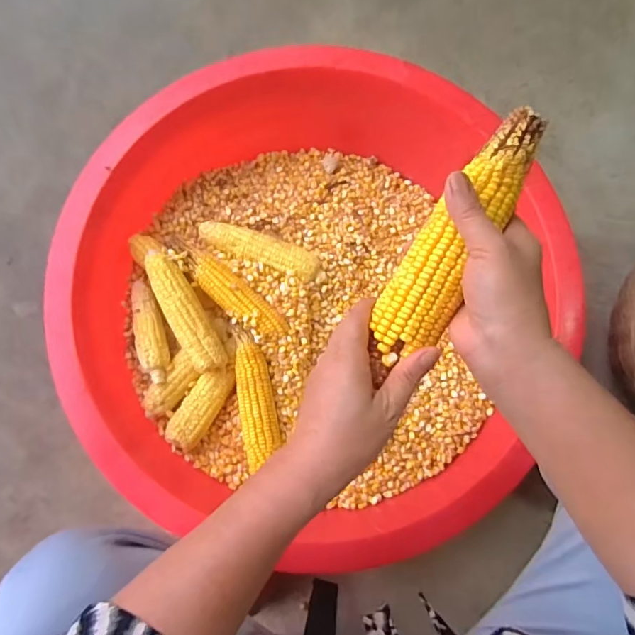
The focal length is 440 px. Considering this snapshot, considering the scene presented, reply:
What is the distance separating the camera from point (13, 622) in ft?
0.948

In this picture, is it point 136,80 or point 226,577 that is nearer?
point 226,577

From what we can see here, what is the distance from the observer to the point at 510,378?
0.891ft

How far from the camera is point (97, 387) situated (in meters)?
0.608

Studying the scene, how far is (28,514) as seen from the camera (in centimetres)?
68.6

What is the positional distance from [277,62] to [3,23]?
0.550 metres

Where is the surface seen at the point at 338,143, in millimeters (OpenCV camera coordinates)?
(35, -297, 763)

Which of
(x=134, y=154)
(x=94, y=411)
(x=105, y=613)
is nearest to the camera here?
(x=105, y=613)

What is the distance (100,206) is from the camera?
24.12 inches

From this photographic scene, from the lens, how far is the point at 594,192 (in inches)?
32.06

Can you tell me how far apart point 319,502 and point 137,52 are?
0.844m

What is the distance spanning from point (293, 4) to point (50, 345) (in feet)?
2.505

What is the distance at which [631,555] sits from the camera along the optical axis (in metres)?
0.248

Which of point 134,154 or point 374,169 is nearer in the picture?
point 134,154

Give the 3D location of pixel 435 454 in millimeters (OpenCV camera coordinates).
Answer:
(167, 193, 624)

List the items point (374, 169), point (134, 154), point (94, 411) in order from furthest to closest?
point (374, 169) > point (134, 154) > point (94, 411)

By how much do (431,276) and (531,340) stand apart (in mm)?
77

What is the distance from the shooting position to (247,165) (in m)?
0.768

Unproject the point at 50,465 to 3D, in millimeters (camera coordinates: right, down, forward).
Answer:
(-428, 236, 705)

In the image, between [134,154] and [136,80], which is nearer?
[134,154]

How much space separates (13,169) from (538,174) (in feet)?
2.879

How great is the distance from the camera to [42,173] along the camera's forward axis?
0.805 meters

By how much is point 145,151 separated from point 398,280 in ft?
1.595
